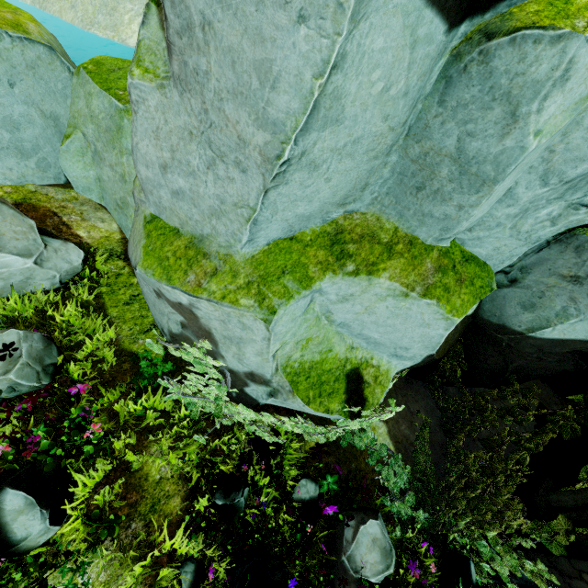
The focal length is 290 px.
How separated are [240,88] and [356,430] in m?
5.09

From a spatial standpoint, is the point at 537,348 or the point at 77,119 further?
the point at 77,119

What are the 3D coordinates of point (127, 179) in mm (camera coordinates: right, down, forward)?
(-2918, -2002, 5145)

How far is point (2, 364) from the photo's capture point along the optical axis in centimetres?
311

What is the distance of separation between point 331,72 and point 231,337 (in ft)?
9.26

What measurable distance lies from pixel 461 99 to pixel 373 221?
1.33m

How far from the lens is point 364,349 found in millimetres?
4102

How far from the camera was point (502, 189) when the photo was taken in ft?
9.29

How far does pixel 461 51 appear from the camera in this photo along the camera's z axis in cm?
225

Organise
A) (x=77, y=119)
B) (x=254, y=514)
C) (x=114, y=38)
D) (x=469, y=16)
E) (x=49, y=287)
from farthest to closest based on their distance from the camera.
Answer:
(x=114, y=38)
(x=77, y=119)
(x=49, y=287)
(x=254, y=514)
(x=469, y=16)

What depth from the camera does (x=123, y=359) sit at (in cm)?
426

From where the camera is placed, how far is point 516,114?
90.2 inches

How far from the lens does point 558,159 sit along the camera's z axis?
2674mm

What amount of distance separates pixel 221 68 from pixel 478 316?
4.19 meters

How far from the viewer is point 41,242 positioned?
3.90 metres

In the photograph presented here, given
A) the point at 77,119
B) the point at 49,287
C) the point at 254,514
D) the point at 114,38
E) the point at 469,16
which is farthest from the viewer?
the point at 114,38

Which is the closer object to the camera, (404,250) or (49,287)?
(404,250)

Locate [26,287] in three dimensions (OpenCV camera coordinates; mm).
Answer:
(-3546, -91, 3893)

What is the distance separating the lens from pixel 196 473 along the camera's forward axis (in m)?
3.76

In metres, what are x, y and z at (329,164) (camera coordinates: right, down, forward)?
(0.32, -1.16, 2.63)

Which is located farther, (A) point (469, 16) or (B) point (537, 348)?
(B) point (537, 348)

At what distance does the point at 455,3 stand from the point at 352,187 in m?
1.44

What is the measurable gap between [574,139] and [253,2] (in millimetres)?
2824
